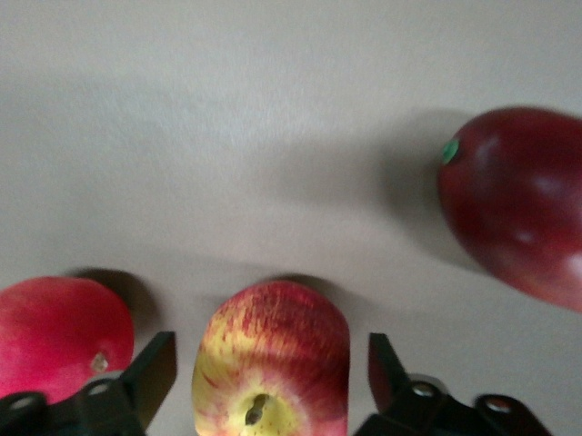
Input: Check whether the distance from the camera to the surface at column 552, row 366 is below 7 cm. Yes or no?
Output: No.
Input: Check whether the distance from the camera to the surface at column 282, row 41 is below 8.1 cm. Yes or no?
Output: No.
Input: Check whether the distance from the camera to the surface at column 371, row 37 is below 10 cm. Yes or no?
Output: No.
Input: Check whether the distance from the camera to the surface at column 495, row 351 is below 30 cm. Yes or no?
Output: Yes.
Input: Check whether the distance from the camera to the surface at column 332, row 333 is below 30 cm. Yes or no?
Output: Yes.
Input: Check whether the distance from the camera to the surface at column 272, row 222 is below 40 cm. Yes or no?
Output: Yes.
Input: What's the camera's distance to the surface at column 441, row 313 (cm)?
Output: Approx. 17.5 cm.
